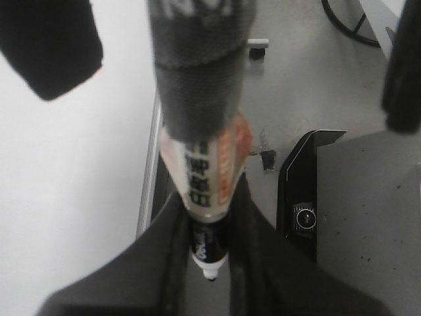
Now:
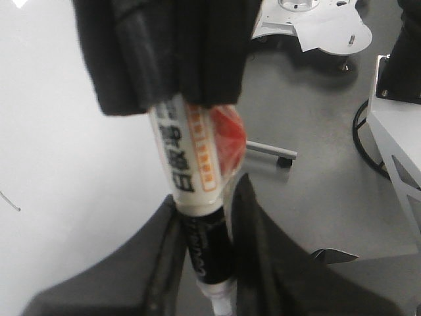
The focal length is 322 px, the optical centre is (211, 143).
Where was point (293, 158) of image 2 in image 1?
[265, 46]
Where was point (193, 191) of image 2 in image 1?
moved
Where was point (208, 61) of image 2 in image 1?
moved
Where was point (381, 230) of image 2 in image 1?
[363, 98]
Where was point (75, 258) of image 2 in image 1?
[61, 240]
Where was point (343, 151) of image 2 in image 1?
[315, 24]
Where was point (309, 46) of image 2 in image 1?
out of view
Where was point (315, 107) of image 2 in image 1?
out of view
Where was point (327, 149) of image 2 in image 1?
[298, 27]
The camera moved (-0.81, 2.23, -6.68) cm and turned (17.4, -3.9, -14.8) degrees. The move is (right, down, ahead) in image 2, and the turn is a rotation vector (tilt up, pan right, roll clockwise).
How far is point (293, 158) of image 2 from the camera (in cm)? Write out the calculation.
Same point in image 1: (265, 46)
Lens distortion: small
With the camera's turn undone = (265, 46) rotated by (-17.4, 3.9, 14.8) degrees = (296, 164)
Disparity in y = 164 - 158 = 6 px, too small to triangulate
Depth by eye ~ 117.3 cm
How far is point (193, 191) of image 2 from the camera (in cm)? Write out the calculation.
Same point in image 1: it moved, so can't triangulate
Depth by eye ~ 8.1 cm
